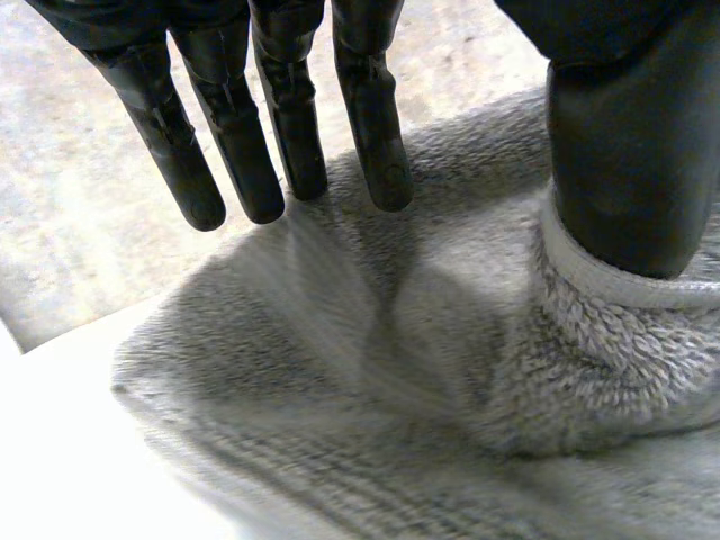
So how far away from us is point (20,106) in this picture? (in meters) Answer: 0.504
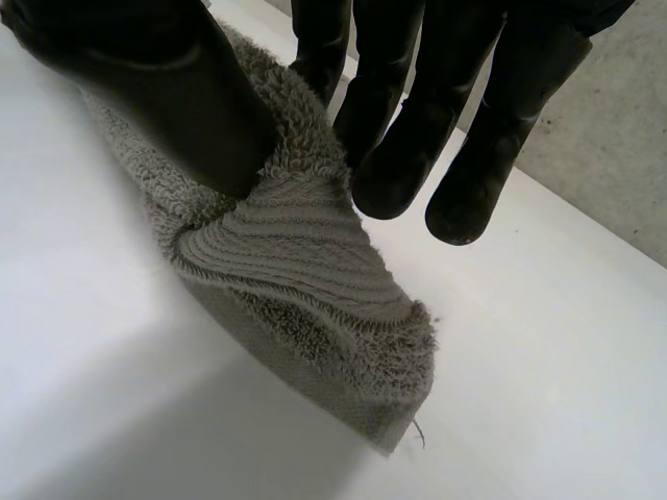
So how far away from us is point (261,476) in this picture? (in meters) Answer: 0.240
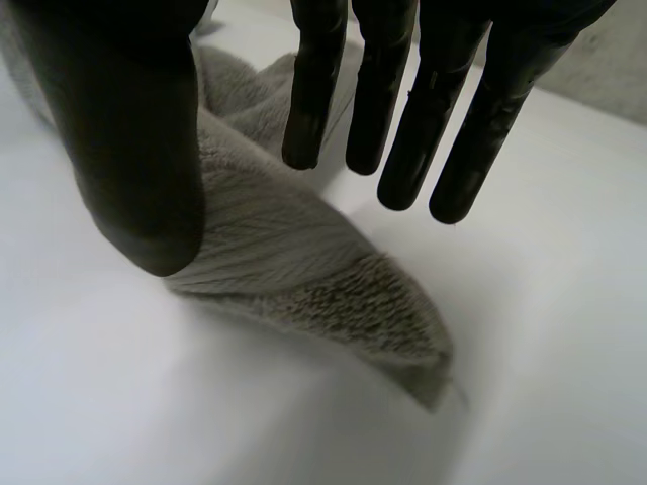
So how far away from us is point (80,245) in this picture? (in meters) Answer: 0.327
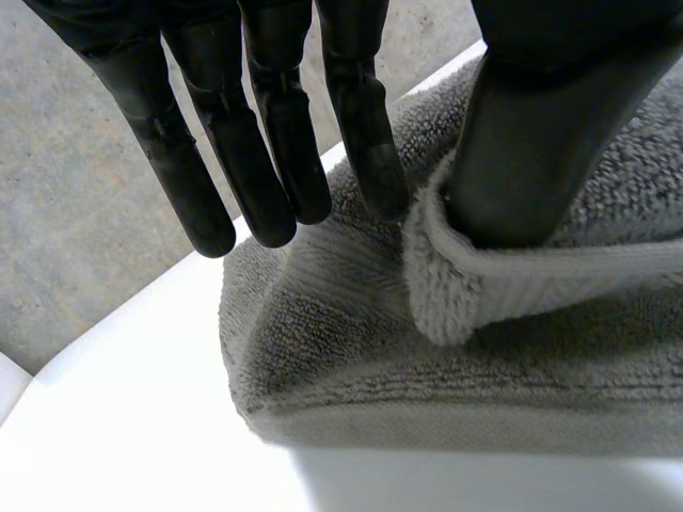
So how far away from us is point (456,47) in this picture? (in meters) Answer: 0.681
